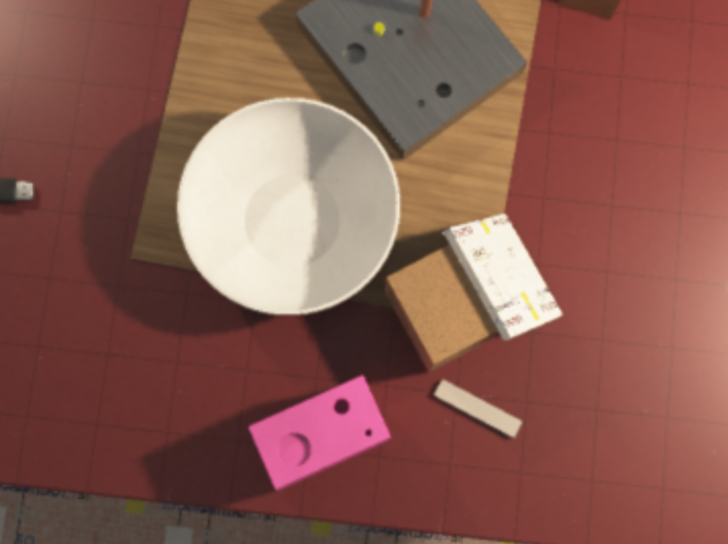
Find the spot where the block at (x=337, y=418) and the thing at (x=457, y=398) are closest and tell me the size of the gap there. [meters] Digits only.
0.04

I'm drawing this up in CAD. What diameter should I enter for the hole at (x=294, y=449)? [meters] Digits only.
0.02

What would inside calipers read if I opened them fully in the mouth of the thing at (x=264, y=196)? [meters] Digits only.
0.14

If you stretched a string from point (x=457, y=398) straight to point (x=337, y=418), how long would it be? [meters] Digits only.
0.10

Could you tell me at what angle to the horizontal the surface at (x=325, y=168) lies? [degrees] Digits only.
30

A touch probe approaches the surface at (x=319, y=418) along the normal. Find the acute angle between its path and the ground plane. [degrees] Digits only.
90

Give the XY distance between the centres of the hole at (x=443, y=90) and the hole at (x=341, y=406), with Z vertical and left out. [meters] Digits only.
0.23

